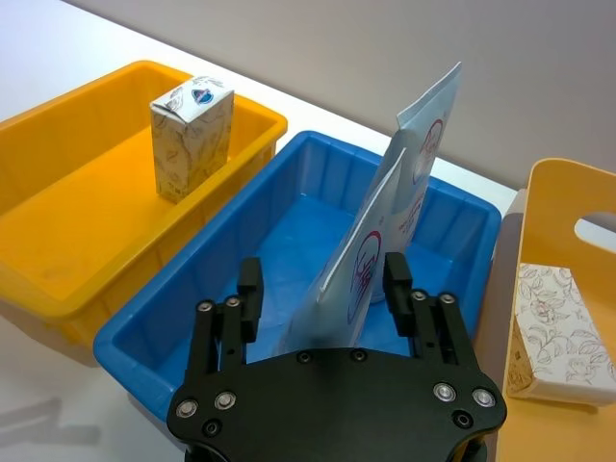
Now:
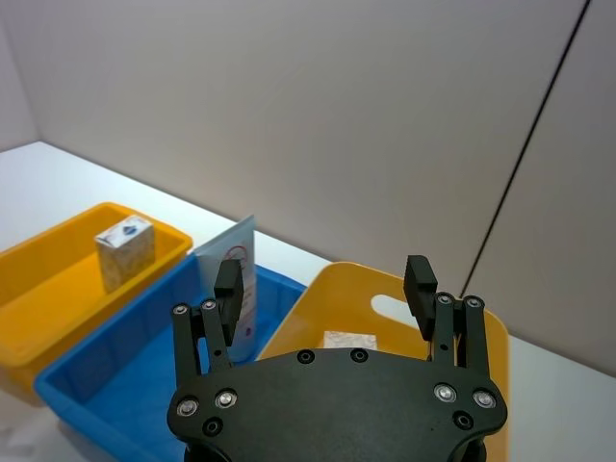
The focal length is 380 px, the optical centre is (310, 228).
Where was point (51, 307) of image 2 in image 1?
[82, 214]
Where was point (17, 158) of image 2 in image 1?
out of view
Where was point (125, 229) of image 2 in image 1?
[195, 94]
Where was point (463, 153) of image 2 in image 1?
out of view
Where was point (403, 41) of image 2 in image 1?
out of view
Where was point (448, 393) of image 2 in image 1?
on the gripper
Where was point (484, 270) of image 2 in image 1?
out of view
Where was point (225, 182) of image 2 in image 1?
[311, 41]
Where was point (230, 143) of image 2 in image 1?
out of view
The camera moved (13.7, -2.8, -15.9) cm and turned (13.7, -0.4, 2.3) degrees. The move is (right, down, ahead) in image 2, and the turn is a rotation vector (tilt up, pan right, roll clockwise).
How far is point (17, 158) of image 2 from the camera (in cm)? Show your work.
Same point in image 1: out of view, so can't triangulate
Depth ≈ 75.5 cm
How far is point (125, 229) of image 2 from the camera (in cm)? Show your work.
Same point in image 1: (195, 94)
Lens distortion: small
Corrected for the turn = (195, 94) rotated by (-13.7, 0.4, -2.3) degrees = (200, 194)
Disparity in x = 200 − 125 = 75 px
Pixels from centre = 200 − 310 = -110 px
Depth = (focal length × move right − pixels from centre × move ahead) ÷ disparity = (380 × 13.7 − (-110) × (-15.9)) ÷ 75 = (5206 − 1749) ÷ 75 = 3457 ÷ 75 = 46.1 cm
